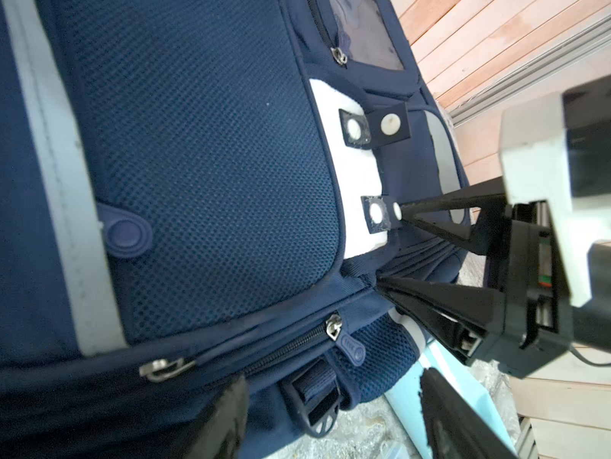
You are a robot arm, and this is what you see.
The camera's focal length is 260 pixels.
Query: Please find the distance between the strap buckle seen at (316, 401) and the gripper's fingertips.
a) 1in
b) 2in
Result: b)
